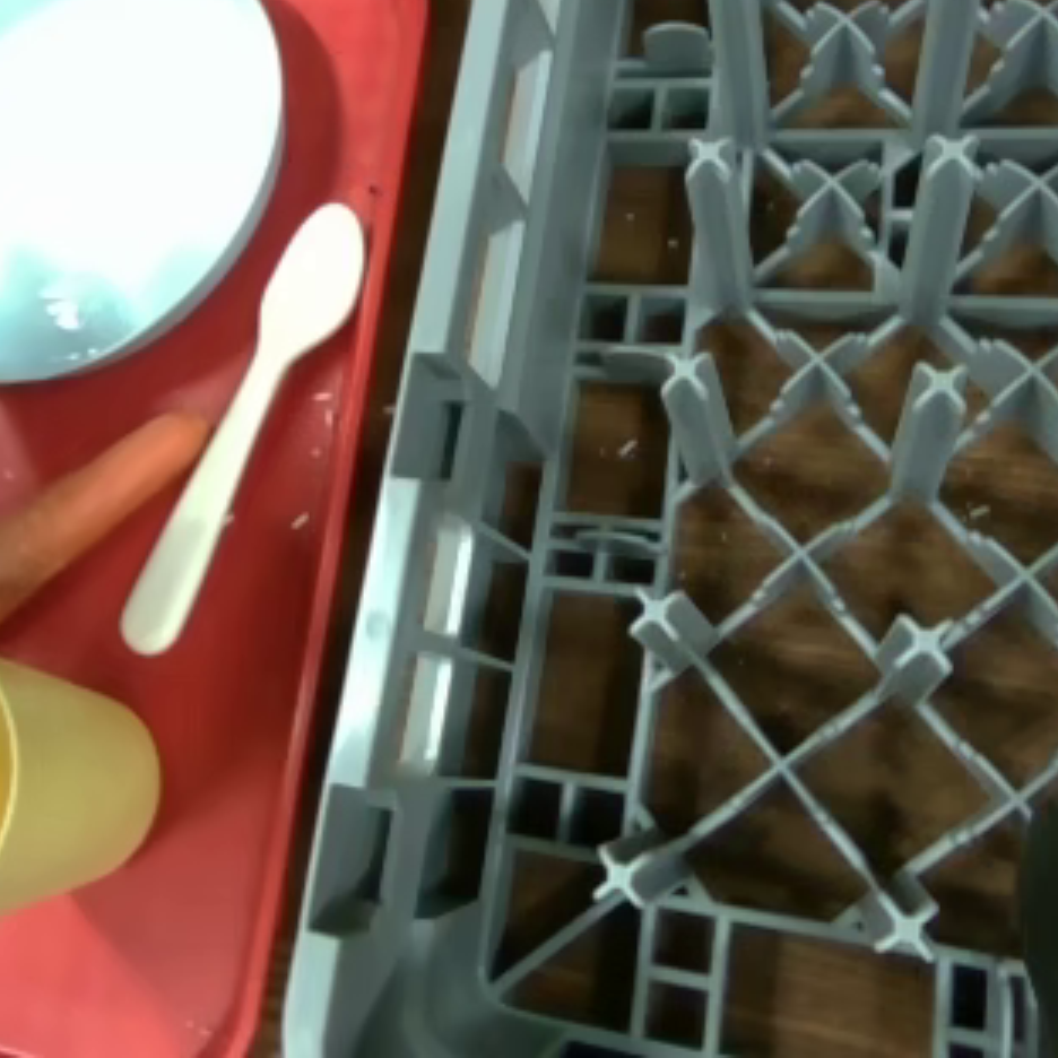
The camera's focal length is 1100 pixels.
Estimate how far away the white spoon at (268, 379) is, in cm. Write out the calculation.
True size ≈ 15.7 cm
Opposite edges: (134, 649), (351, 215)
Apparent size = √((351 - 134)² + (649 - 215)²) = 485 px
Distance = focal length × true size / apparent size = 1100 × 15.7 / 485 = 35.6 cm
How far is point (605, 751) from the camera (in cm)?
30.1
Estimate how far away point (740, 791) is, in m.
0.282
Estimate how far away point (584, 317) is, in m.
0.336
